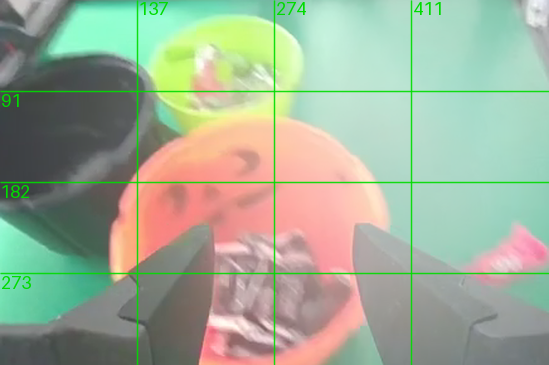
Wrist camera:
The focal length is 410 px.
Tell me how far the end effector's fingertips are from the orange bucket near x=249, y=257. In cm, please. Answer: 25.7 centimetres
